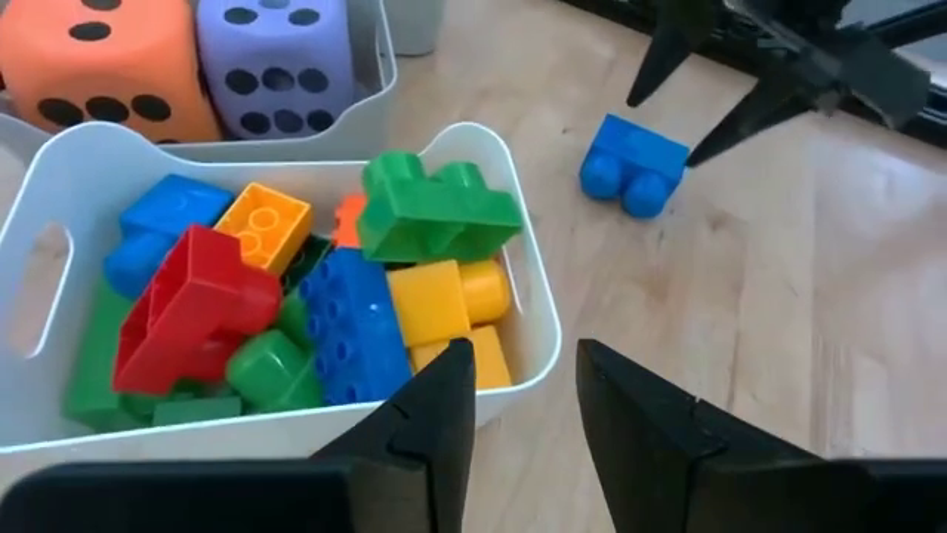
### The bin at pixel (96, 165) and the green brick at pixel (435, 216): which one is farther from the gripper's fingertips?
bin

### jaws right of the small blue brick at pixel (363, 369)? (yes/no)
yes

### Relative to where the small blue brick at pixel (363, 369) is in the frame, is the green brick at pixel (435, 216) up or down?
up

